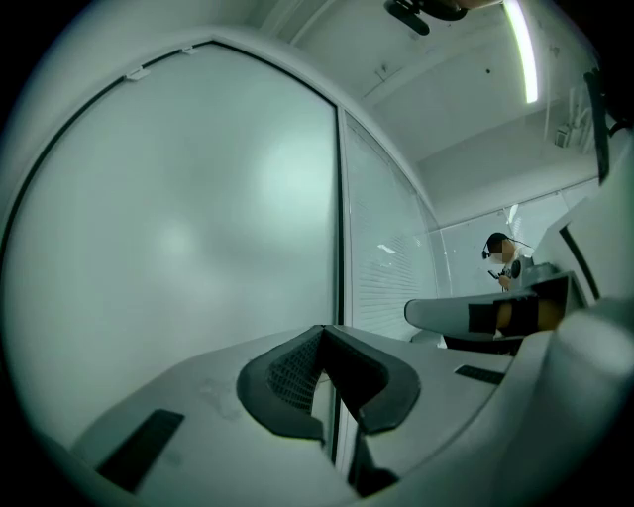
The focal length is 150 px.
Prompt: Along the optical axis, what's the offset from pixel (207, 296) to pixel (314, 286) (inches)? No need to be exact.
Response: Pixel (314, 286) is farther by 6 inches.

